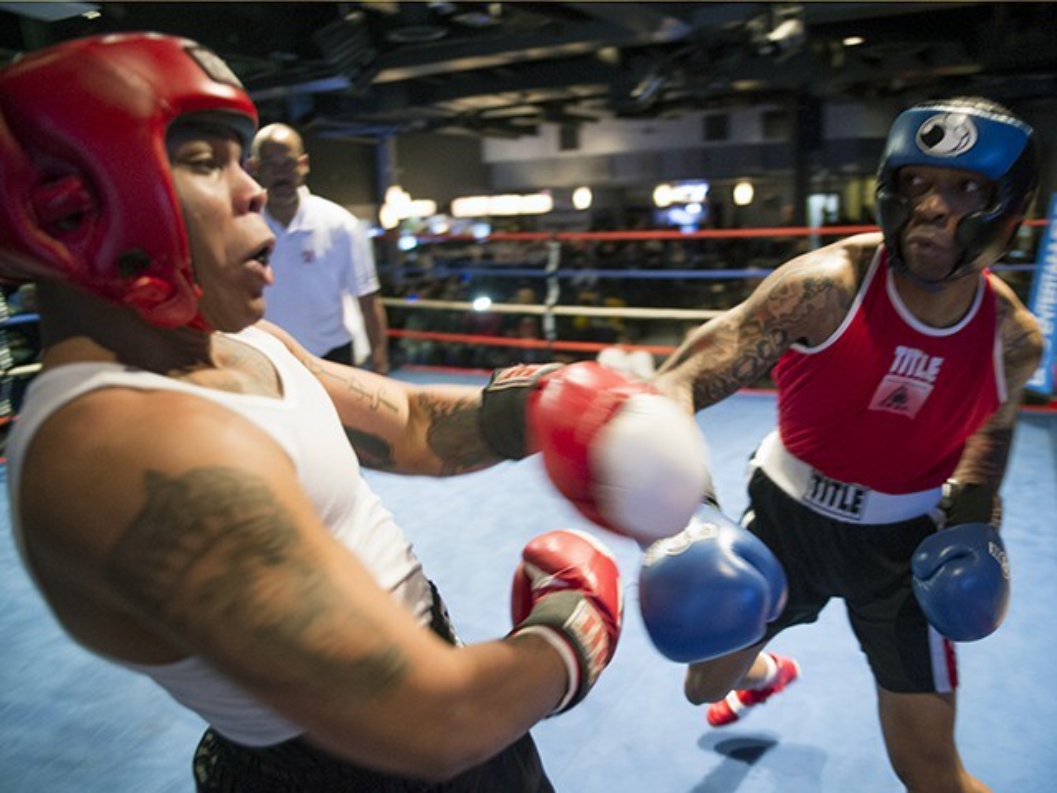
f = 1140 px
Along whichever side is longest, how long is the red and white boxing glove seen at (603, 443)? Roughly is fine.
27 cm or so.
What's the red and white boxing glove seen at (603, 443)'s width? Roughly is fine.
It's about 15 cm across.
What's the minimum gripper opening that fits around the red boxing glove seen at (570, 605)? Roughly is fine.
Looks like 13 cm.
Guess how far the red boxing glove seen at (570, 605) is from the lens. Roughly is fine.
127 cm.
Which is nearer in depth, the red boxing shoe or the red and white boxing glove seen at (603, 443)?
That's the red and white boxing glove.
